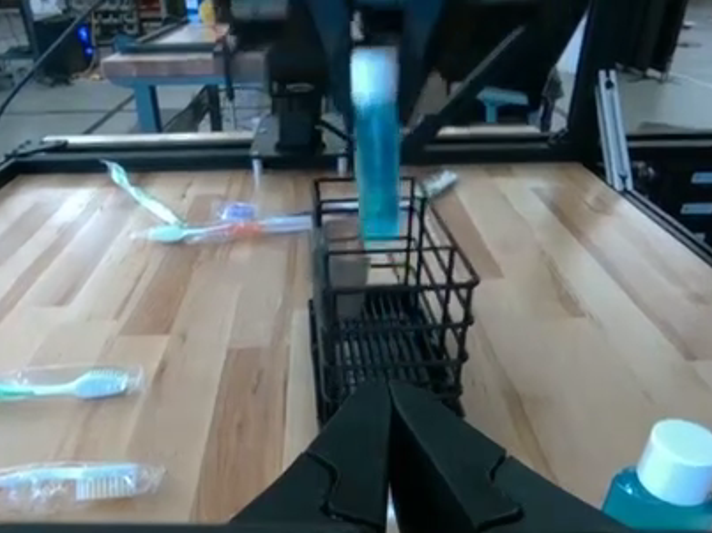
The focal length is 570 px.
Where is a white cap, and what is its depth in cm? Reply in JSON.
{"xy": [684, 454], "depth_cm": 18.7}
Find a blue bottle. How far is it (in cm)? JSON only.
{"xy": [659, 498], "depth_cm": 19.4}
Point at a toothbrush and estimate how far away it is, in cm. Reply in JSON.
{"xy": [106, 382], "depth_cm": 36.0}
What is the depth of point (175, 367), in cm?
38.3
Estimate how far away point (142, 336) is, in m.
0.42
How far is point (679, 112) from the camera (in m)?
3.41
